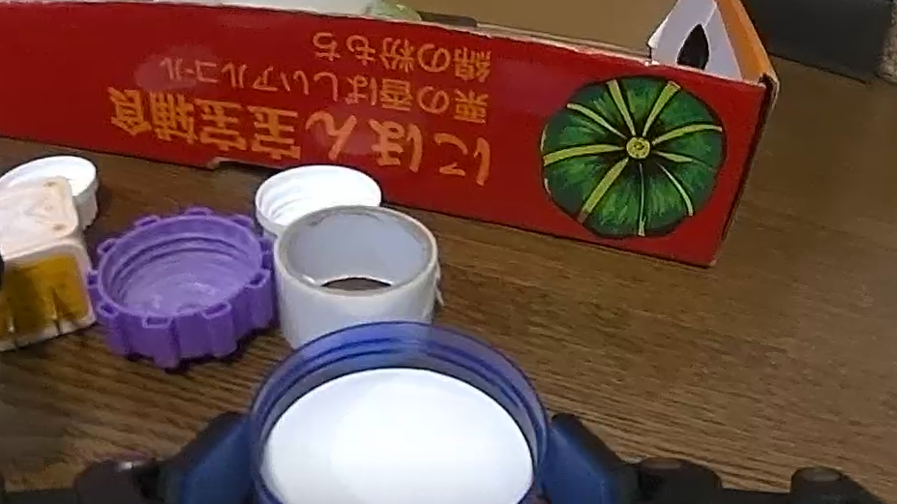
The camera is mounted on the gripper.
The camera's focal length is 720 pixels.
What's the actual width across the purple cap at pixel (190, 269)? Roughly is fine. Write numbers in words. Five centimetres.
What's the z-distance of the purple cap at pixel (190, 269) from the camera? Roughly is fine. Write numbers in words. Twenty centimetres.
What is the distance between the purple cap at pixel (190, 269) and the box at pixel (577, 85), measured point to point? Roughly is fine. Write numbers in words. Thirteen centimetres.
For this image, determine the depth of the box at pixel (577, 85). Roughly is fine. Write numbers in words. Twenty-one centimetres.
